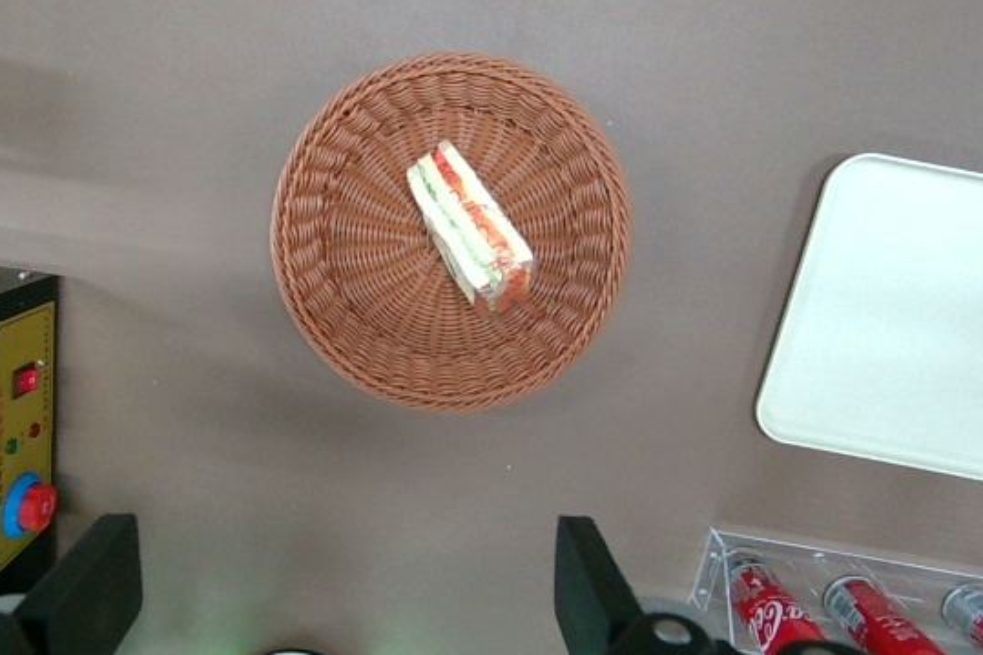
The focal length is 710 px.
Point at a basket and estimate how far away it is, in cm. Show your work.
Pixel: (374, 300)
Edges: (272, 231), (628, 231)
Size in pixels = 628 - 272 = 356 px
Actual size ≈ 28.9 cm
Distance = focal length · actual size / size in pixels = 710 · 28.9 / 356 = 57.6 cm
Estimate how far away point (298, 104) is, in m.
0.616
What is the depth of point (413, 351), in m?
0.637
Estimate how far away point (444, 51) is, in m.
0.549
